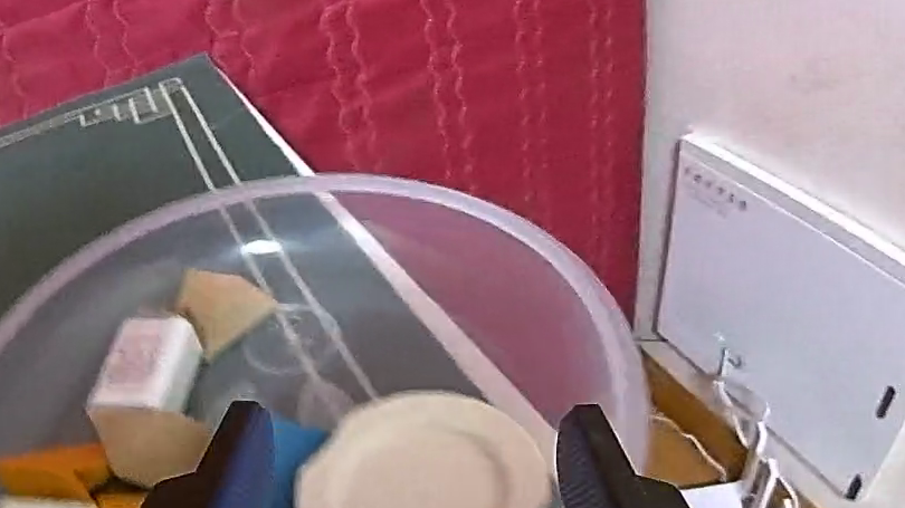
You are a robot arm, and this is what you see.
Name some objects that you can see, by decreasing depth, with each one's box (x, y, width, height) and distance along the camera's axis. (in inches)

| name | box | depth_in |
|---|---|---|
| beige wooden block | [175, 268, 102, 93] | 10.1 |
| beige wooden block | [98, 408, 114, 80] | 7.2 |

